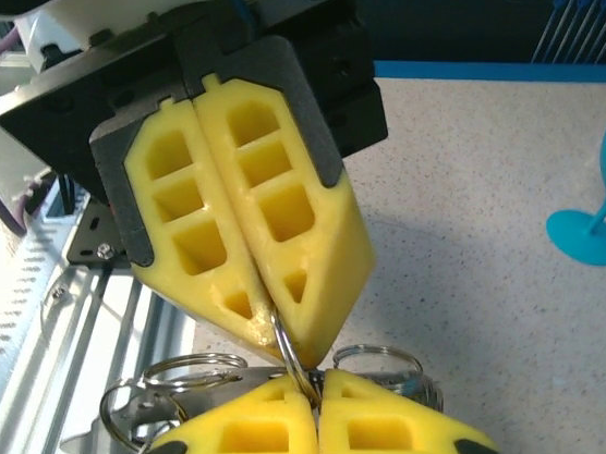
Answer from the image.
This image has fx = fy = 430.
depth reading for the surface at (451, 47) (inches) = 26.4
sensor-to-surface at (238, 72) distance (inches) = 4.0
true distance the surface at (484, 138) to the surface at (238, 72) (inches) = 19.6
